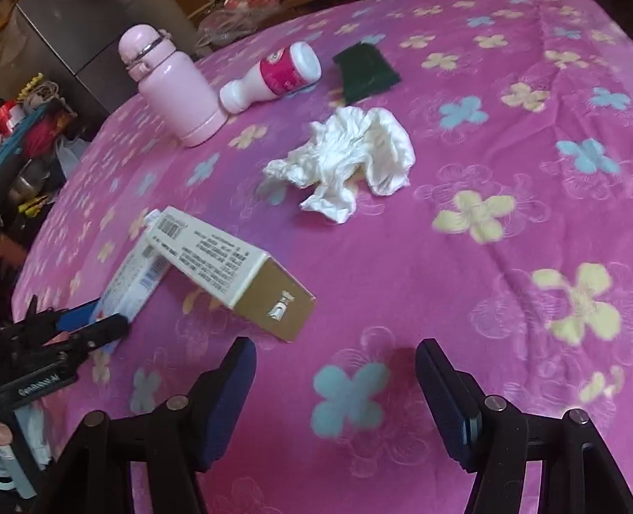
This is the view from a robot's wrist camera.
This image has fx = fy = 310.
point column 385, row 372 distance to camera - 0.13 m
farther target (point column 496, row 377, point column 368, row 289) - point column 368, row 289
point column 446, row 479 vs point column 260, row 56 nearer - point column 446, row 479
viewer distance to point column 397, row 365 - 0.12 m
depth at point column 548, row 54 - 0.18 m
point column 397, row 365 distance from point column 548, row 54 - 0.31 m
